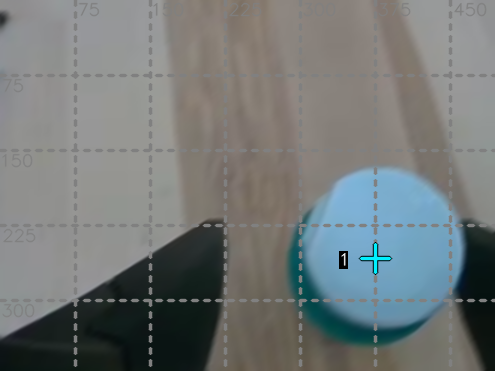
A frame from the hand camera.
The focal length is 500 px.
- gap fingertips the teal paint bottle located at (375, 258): 2.8 centimetres
